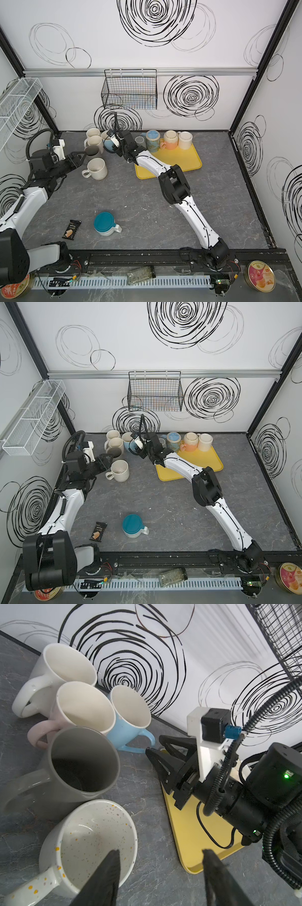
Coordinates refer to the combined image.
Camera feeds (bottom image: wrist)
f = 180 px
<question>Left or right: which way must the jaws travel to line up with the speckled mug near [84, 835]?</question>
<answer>Left for the speckled mug near [84, 835].</answer>
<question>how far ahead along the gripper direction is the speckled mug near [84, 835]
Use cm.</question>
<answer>Estimated 13.1 centimetres.</answer>
